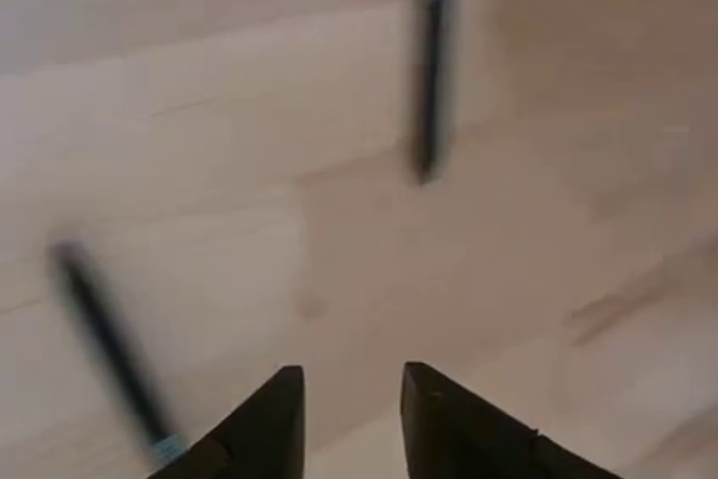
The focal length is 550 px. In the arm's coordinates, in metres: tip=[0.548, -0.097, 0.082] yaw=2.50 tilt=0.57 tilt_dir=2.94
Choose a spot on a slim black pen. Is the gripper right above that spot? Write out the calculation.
Slim black pen: pixel (113, 351)
Where the gripper would land: (199, 327)
Offset right in the picture ≈ -0.028 m
Offset up in the picture ≈ -0.005 m
Picture right, in the arm's axes = (cos(yaw), sin(yaw)) = (cos(2.50), sin(2.50)) = (-0.801, 0.598)
Picture up, in the arm's axes = (-sin(yaw), cos(yaw)) = (-0.598, -0.801)
Move = offset right · picture right + offset up · picture up = -0.028 · (-0.801, 0.598) + (-0.005) · (-0.598, -0.801) = (0.025, -0.013) m
New position = tip + move = (0.548, -0.097) + (0.025, -0.013) = (0.573, -0.110) m
Distance to move = √(0.025² + (-0.013)²) = 0.028 m
Lined up (within 0.02 m)? 0.028 ≥ 0.02, so no
